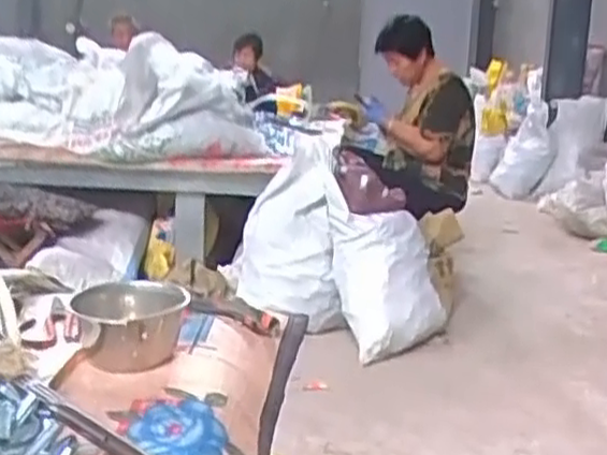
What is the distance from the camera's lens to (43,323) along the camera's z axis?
2.977 feet

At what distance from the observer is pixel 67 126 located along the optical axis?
252.3 centimetres

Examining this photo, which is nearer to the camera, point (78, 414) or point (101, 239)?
point (78, 414)

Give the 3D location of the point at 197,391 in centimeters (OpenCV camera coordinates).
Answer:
(-10.5, 16.2, 78.0)

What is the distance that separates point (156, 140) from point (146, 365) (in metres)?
1.79

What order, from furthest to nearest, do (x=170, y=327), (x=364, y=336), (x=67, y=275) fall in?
(x=67, y=275) → (x=364, y=336) → (x=170, y=327)

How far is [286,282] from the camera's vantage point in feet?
7.77

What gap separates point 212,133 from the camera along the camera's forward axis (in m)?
2.81

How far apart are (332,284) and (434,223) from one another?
583 millimetres

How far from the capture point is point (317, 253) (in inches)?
93.23

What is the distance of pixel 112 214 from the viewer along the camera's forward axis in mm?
2571

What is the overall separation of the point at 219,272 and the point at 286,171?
406 mm

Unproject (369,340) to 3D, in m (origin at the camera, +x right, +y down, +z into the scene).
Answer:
(0.190, 0.329, 2.287)

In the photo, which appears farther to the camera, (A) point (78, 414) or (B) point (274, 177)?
(B) point (274, 177)

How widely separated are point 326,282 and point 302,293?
9.0cm

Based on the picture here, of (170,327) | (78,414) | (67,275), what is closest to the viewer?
(78,414)

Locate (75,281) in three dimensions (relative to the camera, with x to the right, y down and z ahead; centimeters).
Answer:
(-73.5, 17.5, 254.9)

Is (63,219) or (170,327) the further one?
(63,219)

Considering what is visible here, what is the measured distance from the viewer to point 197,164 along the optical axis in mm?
2611

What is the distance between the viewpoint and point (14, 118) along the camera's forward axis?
277.8 centimetres

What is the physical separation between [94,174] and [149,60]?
1.302 ft

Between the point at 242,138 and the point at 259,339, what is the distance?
199.5 centimetres

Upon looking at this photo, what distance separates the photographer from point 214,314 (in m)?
0.94
